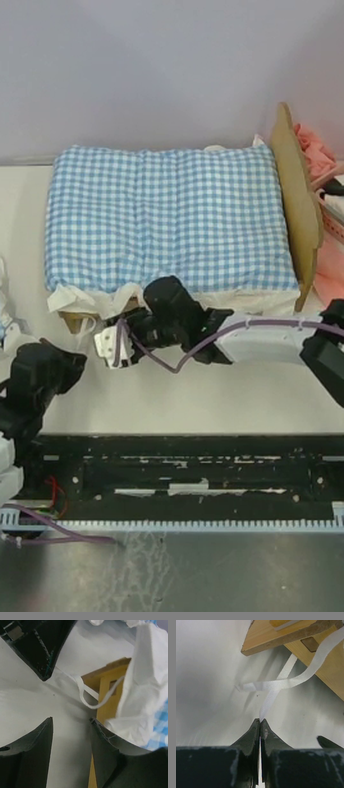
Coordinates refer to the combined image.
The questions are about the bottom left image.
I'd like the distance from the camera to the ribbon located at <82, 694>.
About 0.212 m.
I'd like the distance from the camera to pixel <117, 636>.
About 0.346 m.
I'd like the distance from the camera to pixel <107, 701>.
About 0.209 m.
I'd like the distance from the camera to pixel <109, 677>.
About 0.214 m.
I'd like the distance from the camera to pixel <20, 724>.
About 0.195 m.
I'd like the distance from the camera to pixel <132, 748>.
About 0.075 m.
